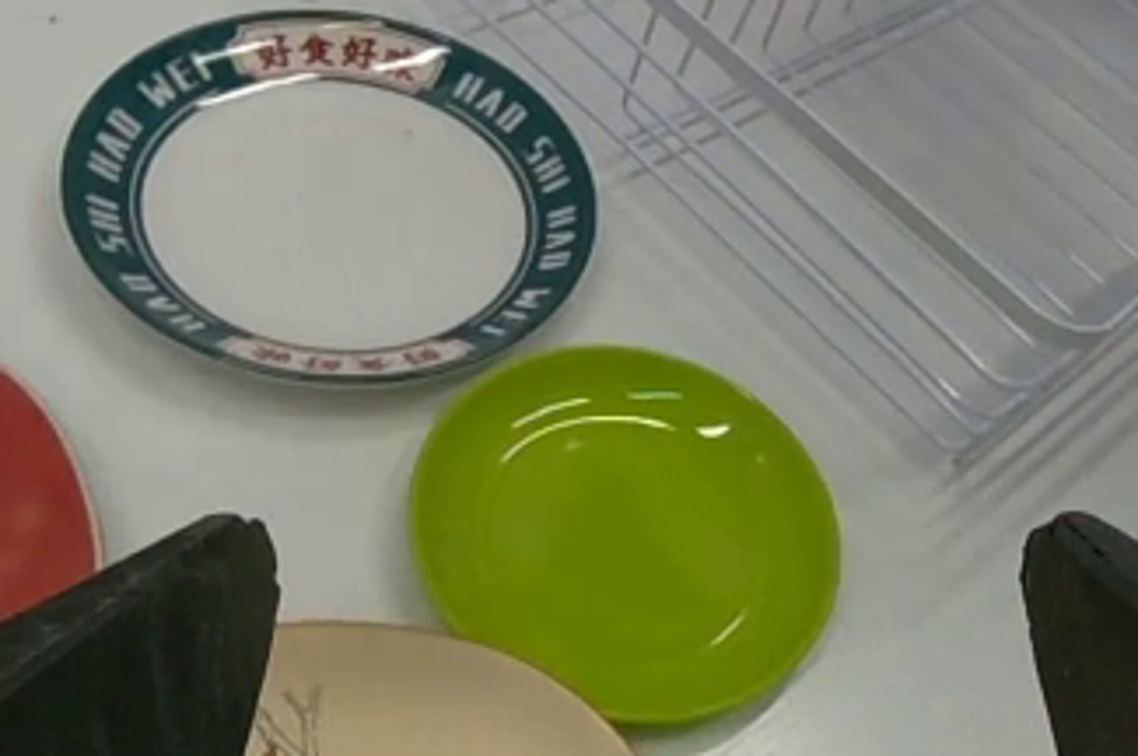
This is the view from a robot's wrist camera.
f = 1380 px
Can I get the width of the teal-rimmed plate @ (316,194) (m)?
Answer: 0.20 m.
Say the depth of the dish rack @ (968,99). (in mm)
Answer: 696 mm.
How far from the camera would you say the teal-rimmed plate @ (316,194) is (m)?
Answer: 0.54 m.
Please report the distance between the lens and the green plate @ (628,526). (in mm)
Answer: 484 mm.
